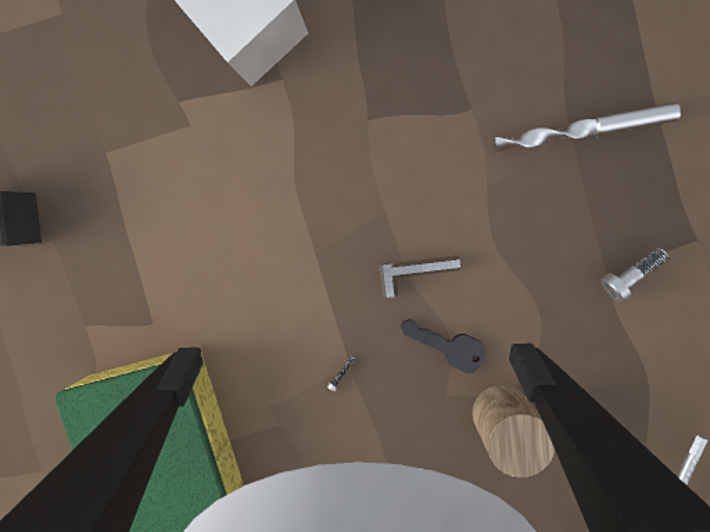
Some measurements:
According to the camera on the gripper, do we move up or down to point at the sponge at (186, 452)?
down

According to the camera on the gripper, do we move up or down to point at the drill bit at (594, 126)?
up

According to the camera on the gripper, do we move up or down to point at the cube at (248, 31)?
up

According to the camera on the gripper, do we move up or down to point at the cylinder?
down

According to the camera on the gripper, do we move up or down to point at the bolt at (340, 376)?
down

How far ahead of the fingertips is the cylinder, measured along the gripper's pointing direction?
3.6 centimetres

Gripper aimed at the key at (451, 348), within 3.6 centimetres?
nope

